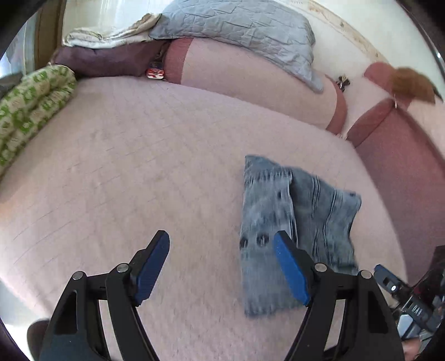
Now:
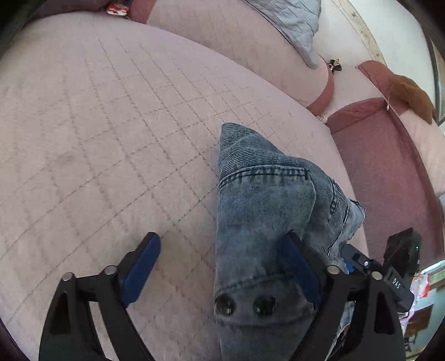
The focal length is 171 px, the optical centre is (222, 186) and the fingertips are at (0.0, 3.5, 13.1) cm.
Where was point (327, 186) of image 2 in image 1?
[308, 182]
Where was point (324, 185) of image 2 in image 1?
[306, 181]
